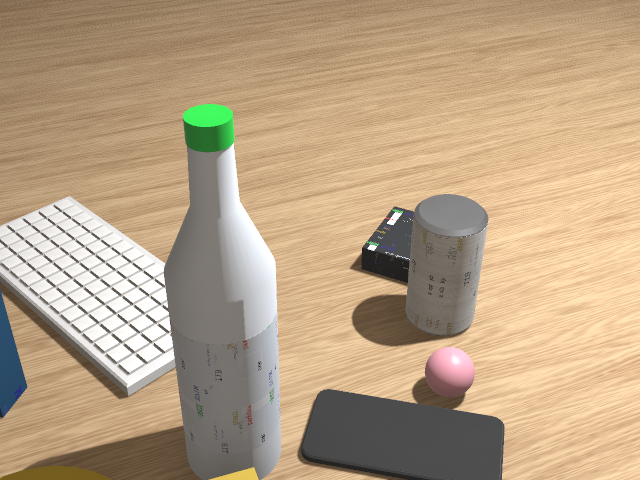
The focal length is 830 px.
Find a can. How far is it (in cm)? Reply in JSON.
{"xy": [445, 263], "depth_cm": 73.4}
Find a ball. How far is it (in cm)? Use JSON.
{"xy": [449, 372], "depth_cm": 69.7}
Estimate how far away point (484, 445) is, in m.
0.67
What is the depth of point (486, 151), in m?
1.08
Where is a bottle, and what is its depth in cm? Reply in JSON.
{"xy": [223, 312], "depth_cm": 54.1}
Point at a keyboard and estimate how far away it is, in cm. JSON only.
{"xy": [91, 290], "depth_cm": 81.2}
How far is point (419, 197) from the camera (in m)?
0.98
